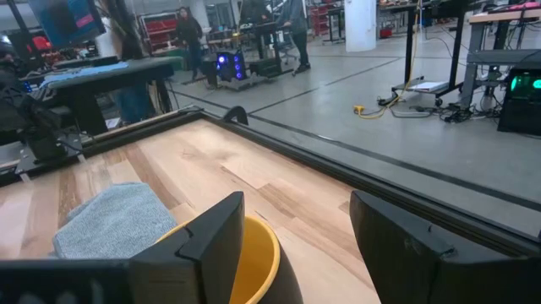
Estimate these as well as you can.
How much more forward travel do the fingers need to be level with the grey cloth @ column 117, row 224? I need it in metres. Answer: 0.199 m
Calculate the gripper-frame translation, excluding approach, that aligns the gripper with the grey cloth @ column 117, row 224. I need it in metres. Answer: left by 0.208 m, down by 0.152 m
